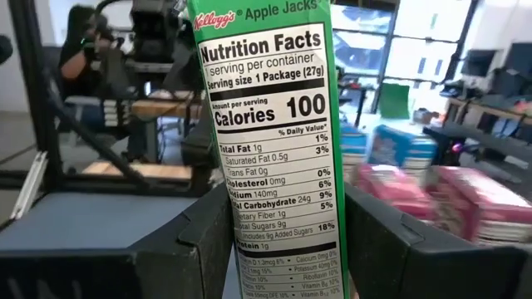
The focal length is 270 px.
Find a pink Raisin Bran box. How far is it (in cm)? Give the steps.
Location: (383, 181)
Opposite edges: (359, 167), (431, 206)
Size in the image = sqrt((431 - 359)^2 + (206 - 167)^2) = 82 px
Actual size: about 6.6 cm
Distance = focal length * actual size / size in the image = 270 * 6.6 / 82 = 21.7 cm
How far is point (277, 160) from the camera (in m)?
0.081
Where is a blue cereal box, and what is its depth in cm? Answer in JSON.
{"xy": [403, 149], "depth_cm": 34.7}
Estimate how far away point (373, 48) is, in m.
4.229
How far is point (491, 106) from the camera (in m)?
3.016
